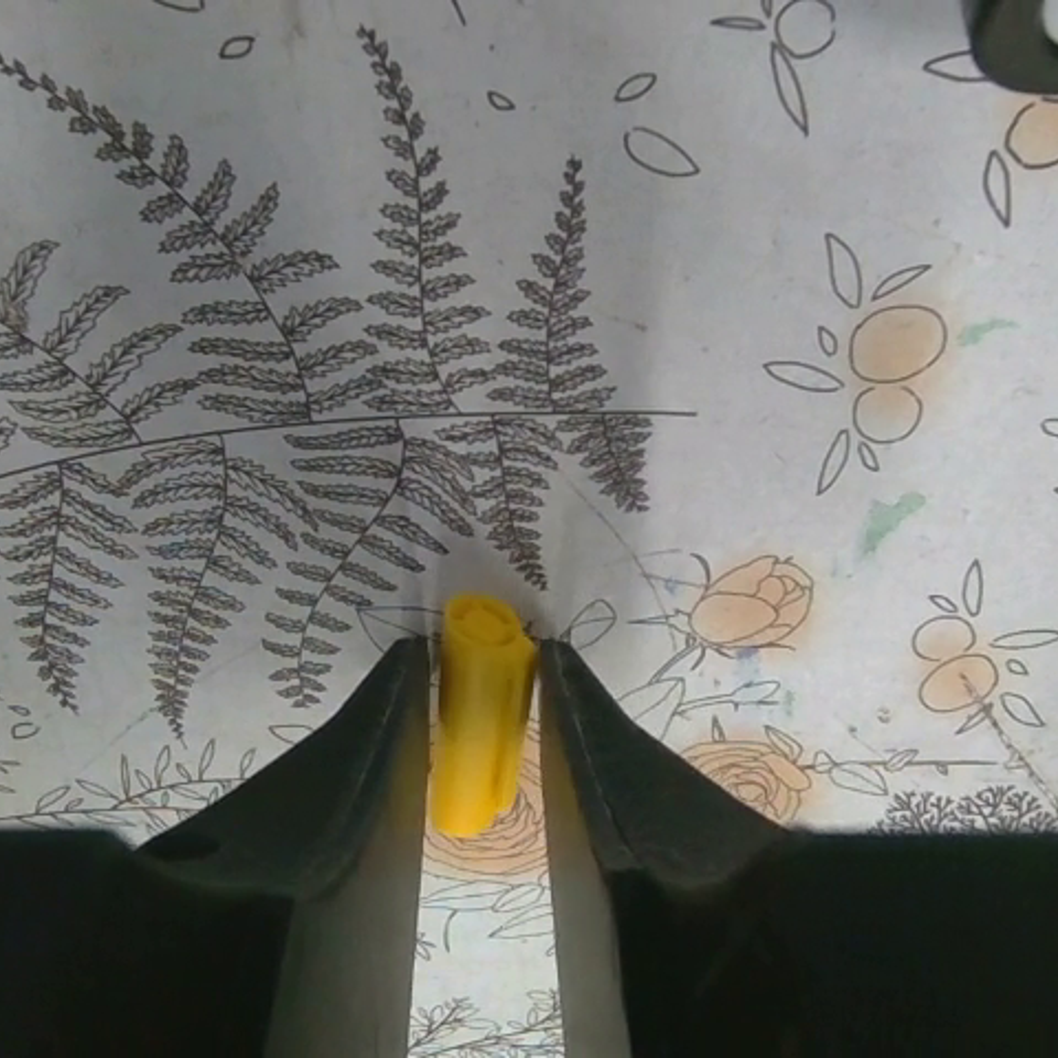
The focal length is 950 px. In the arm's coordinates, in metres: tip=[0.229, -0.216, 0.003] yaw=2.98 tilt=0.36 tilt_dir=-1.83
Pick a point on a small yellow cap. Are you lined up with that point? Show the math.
Small yellow cap: at (486, 728)
Going straight down, the gripper lands at: (488, 658)
Error right in the picture ≈ -0.001 m
Error up in the picture ≈ -0.009 m
Picture right, in the arm's axes = (cos(yaw), sin(yaw)) = (cos(2.98), sin(2.98)) = (-0.987, 0.161)
Picture up, in the arm's axes = (-sin(yaw), cos(yaw)) = (-0.161, -0.987)
Move = error right · picture right + error up · picture up = -0.001 · (-0.987, 0.161) + (-0.009) · (-0.161, -0.987) = (0.002, 0.009) m
New position = tip + move = (0.229, -0.216) + (0.002, 0.009) = (0.231, -0.207) m
Distance to move = √(0.002² + 0.009²) = 0.009 m
Lined up (within 0.02 m)? 0.009 < 0.02, so yes
